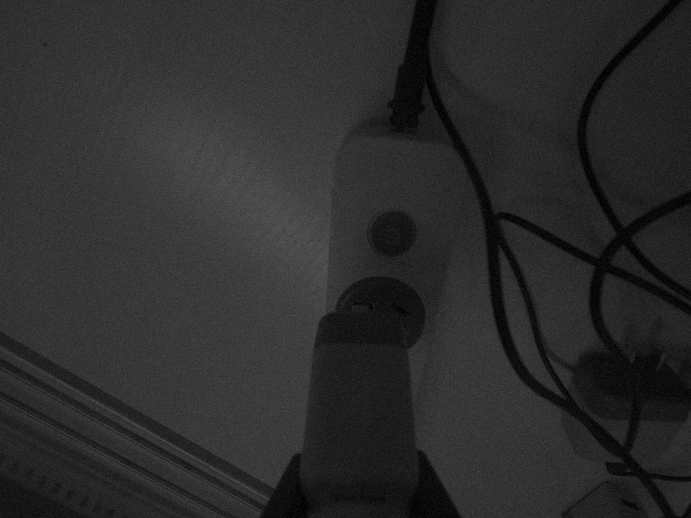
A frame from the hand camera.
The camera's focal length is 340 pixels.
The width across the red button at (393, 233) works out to 1.7 centimetres.
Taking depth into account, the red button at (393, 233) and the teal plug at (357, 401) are 6.2 centimetres apart.
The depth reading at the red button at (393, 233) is 12.3 centimetres.
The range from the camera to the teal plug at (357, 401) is 7.8 centimetres.
